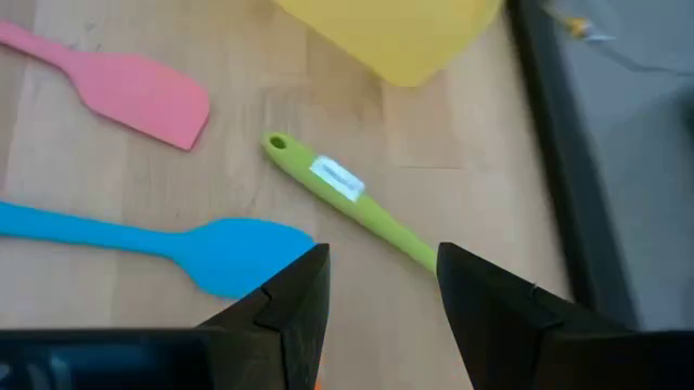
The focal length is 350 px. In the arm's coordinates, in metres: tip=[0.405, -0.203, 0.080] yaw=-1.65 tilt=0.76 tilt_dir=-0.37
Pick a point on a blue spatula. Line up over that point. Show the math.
Blue spatula: pixel (163, 244)
Spot straight below the gripper: (331, 283)
Error right in the image ≈ -0.080 m
Error up in the image ≈ 0.014 m
Image right, in the arm's axes = (cos(yaw), sin(yaw)) = (cos(-1.65), sin(-1.65)) = (-0.079, -0.997)
Image up, in the arm's axes = (-sin(yaw), cos(yaw)) = (0.997, -0.079)
Move = error right × image right + error up × image up = -0.080 × (-0.079, -0.997) + 0.014 × (0.997, -0.079) = (0.020, 0.079) m
Target = tip + move = (0.405, -0.203) + (0.020, 0.079) = (0.425, -0.124) m
Distance to move = √(0.020² + 0.079²) = 0.081 m
Lined up before the move (within 0.02 m)? 0.081 ≥ 0.02, so no
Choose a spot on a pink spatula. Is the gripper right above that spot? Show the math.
Pink spatula: pixel (119, 88)
Spot straight below the gripper: (331, 283)
Error right in the image ≈ -0.114 m
Error up in the image ≈ 0.091 m
Image right, in the arm's axes = (cos(yaw), sin(yaw)) = (cos(-1.65), sin(-1.65)) = (-0.079, -0.997)
Image up, in the arm's axes = (-sin(yaw), cos(yaw)) = (0.997, -0.079)
Move = error right × image right + error up × image up = -0.114 × (-0.079, -0.997) + 0.091 × (0.997, -0.079) = (0.100, 0.106) m
Target = tip + move = (0.405, -0.203) + (0.100, 0.106) = (0.505, -0.097) m
Distance to move = √(0.100² + 0.106²) = 0.146 m
Lined up (within 0.02 m)? 0.146 ≥ 0.02, so no
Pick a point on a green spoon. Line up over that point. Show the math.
Green spoon: pixel (347, 190)
Spot straight below the gripper: (331, 283)
Error right in the image ≈ 0.003 m
Error up in the image ≈ 0.044 m
Image right, in the arm's axes = (cos(yaw), sin(yaw)) = (cos(-1.65), sin(-1.65)) = (-0.079, -0.997)
Image up, in the arm's axes = (-sin(yaw), cos(yaw)) = (0.997, -0.079)
Move = error right × image right + error up × image up = 0.003 × (-0.079, -0.997) + 0.044 × (0.997, -0.079) = (0.044, -0.006) m
Target = tip + move = (0.405, -0.203) + (0.044, -0.006) = (0.449, -0.209) m
Distance to move = √(0.044² + (-0.006)²) = 0.044 m
Lined up before the move (within 0.02 m)? 0.044 ≥ 0.02, so no
